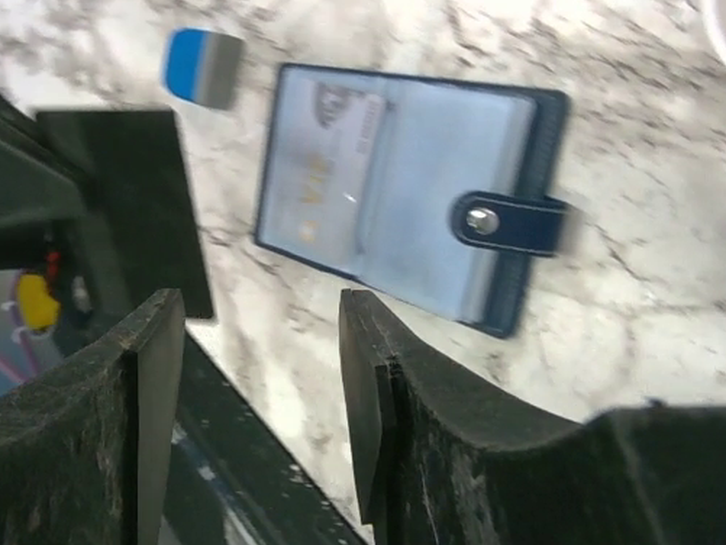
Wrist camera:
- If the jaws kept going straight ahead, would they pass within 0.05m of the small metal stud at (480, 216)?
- No.
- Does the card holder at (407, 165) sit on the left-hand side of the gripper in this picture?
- No.
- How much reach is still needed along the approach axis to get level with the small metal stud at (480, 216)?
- About 0.072m.
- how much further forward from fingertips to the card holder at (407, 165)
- About 0.119m.
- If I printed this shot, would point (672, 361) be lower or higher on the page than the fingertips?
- Lower.
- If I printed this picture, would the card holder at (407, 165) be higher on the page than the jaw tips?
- Yes.
